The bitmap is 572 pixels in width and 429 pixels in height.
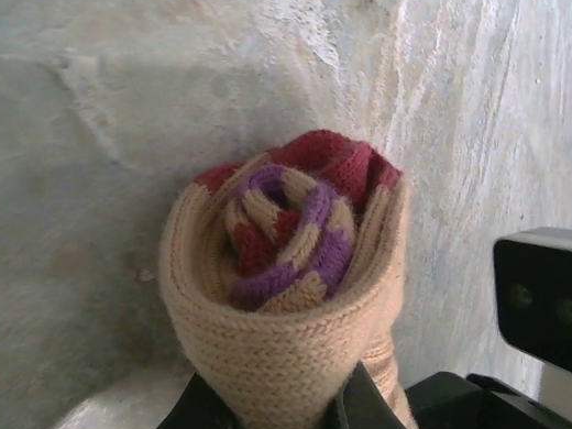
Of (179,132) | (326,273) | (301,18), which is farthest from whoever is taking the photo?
(301,18)

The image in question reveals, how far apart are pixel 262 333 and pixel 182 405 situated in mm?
15

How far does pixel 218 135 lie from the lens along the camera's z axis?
107 millimetres

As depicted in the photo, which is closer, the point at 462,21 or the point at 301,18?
the point at 301,18

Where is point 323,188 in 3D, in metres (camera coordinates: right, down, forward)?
(0.007, -0.005, 0.085)

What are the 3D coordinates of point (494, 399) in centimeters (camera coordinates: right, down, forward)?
(7.5, 6.6, 15.8)

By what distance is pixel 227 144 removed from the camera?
0.358ft

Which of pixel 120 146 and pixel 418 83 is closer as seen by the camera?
pixel 120 146

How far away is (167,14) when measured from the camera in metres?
0.09

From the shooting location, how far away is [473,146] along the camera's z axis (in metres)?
0.23

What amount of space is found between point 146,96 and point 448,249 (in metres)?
0.18

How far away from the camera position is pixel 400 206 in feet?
0.29

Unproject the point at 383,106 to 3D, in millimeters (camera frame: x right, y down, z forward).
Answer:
(37, -41, 162)

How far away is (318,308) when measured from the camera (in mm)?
69

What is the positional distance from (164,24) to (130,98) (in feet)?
0.06

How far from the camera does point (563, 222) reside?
17.24 inches

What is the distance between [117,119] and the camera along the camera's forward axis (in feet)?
0.28

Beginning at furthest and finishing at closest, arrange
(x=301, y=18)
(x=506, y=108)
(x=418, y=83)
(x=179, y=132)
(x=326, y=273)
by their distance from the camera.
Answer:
(x=506, y=108), (x=418, y=83), (x=301, y=18), (x=179, y=132), (x=326, y=273)

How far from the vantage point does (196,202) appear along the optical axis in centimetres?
8.9

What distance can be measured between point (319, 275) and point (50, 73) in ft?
0.20

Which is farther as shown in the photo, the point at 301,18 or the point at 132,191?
the point at 301,18

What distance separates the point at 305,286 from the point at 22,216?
0.05 metres

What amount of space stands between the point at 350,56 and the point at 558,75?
1.007 ft
